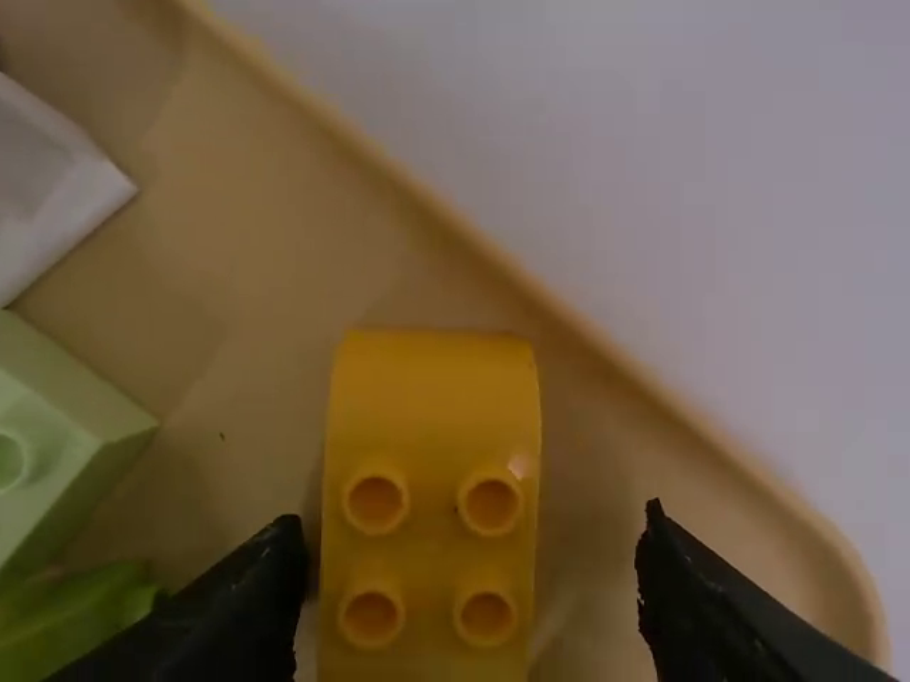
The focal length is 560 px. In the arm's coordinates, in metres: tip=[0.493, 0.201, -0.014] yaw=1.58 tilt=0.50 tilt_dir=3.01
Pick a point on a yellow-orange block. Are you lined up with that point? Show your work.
Yellow-orange block: at (430, 428)
Going straight down, the gripper lands at: (470, 547)
Offset right in the image: about -0.007 m
Offset up in the image: about 0.022 m
Image right, in the arm's axes = (cos(yaw), sin(yaw)) = (cos(1.58), sin(1.58)) = (-0.009, 1.000)
Image up, in the arm's axes = (-sin(yaw), cos(yaw)) = (-1.000, -0.009)
Move = offset right * image right + offset up * image up = -0.007 * (-0.009, 1.000) + 0.022 * (-1.000, -0.009) = (-0.022, -0.007) m
Target = tip + move = (0.493, 0.201) + (-0.022, -0.007) = (0.471, 0.194) m
Distance to move = sqrt((-0.022)^2 + (-0.007)^2) = 0.023 m
Lined up (within 0.02 m)? 0.023 >= 0.02, so no
